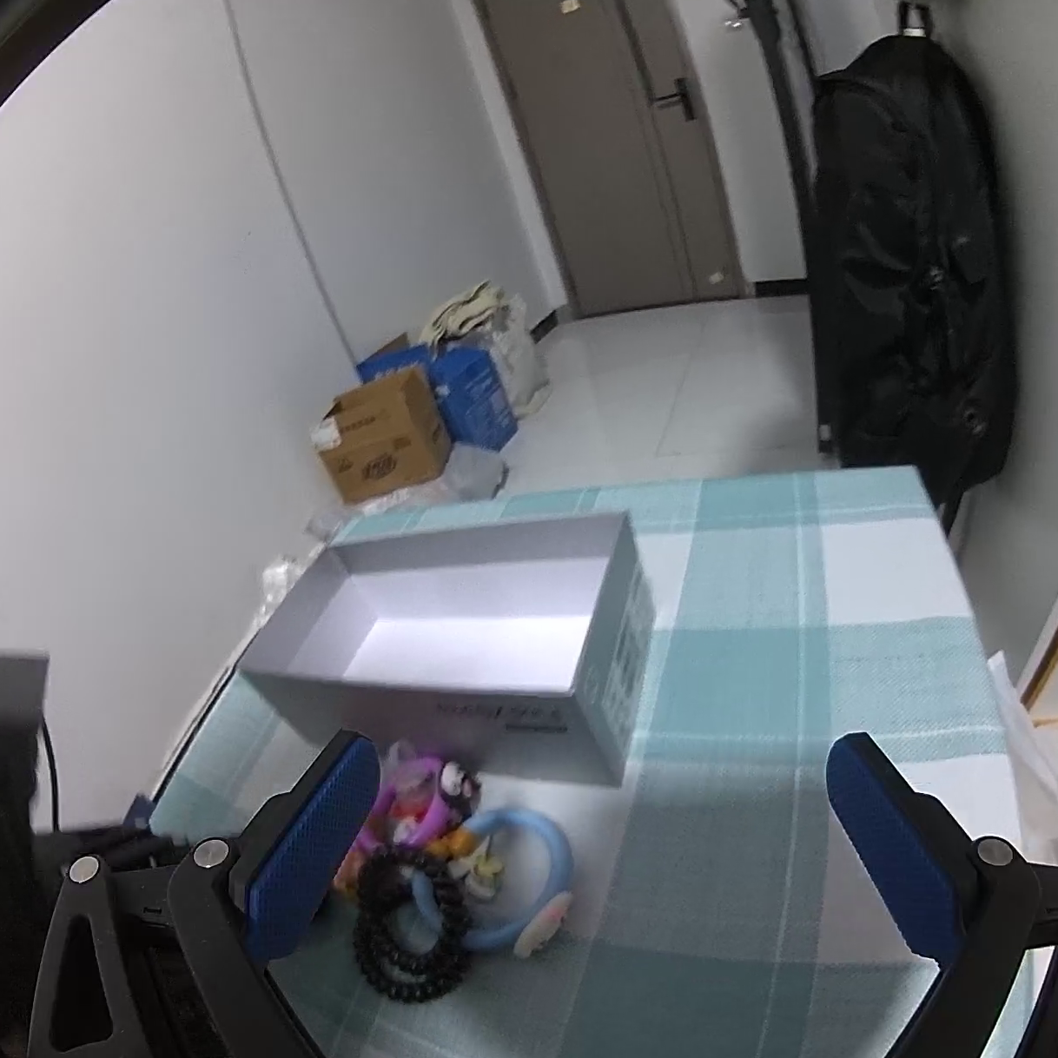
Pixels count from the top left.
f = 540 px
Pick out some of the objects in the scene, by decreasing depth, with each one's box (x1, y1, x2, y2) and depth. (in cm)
- blue box: [357, 345, 517, 450]; 129.8 cm
- brown cardboard box: [313, 367, 451, 503]; 104.9 cm
- white plastic bag: [251, 546, 321, 634]; 96.8 cm
- white open box: [239, 514, 654, 784]; 26.6 cm
- blue ring: [412, 808, 573, 952]; 18.3 cm
- purple ring: [351, 757, 452, 855]; 17.9 cm
- black coil hair tie: [354, 846, 472, 1003]; 14.9 cm

